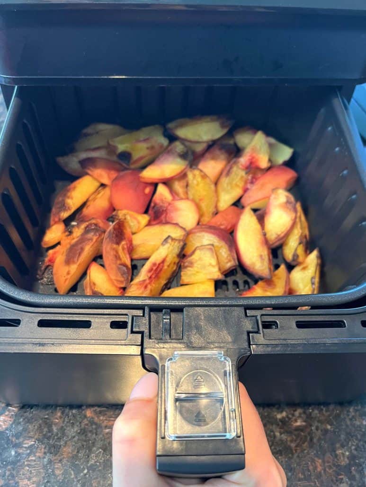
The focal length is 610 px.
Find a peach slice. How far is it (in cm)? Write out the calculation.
Location: (252, 245)
Edges: (242, 210), (263, 278)
Apparent size = sqrt((263 - 242)^2 + (278 - 210)^2) = 71 px
Real size ≈ 5.2 cm
Distance = focal length * real size / apparent size = 610 * 5.2 / 71 = 44.7 cm
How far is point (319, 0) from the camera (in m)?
0.387
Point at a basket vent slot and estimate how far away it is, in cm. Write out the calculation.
Location: (29, 173)
Edges: (17, 143), (41, 204)
Apparent size = sqrt((41 - 17)^2 + (204 - 143)^2) = 66 px
Real size ≈ 4.9 cm
Distance = focal length * real size / apparent size = 610 * 4.9 / 66 = 45.3 cm
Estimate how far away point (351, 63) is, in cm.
42.1
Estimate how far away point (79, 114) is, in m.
0.486
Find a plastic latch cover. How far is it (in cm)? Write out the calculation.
Location: (199, 396)
Edges: (196, 351), (203, 438)
Apparent size = sqrt((203 - 196)^2 + (438 - 351)^2) = 87 px
Real size ≈ 4.6 cm
Distance = focal length * real size / apparent size = 610 * 4.6 / 87 = 32.3 cm
